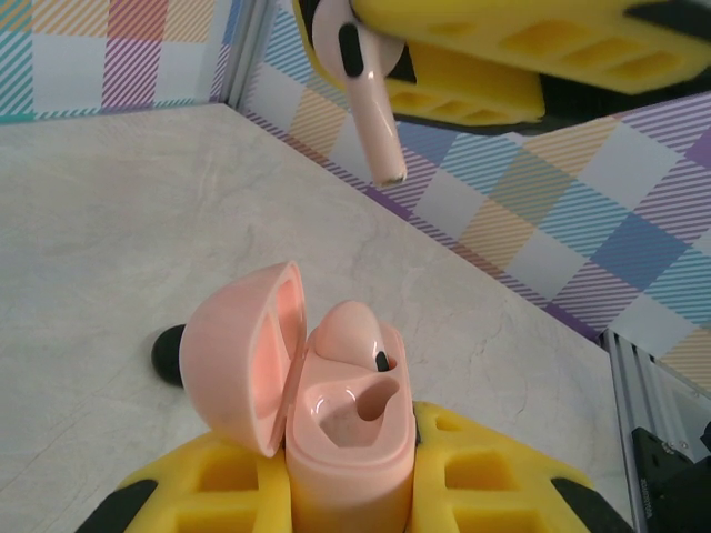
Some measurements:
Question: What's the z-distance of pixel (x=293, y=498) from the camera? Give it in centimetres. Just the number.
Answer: 6.2

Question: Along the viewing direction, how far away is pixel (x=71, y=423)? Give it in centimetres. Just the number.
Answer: 25.4

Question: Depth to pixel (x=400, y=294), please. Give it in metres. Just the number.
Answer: 0.503

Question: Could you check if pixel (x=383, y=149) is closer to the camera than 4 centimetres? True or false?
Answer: false

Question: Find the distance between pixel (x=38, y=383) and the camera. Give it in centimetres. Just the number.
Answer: 26.3

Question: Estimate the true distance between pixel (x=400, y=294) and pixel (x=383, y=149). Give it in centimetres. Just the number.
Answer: 44.3

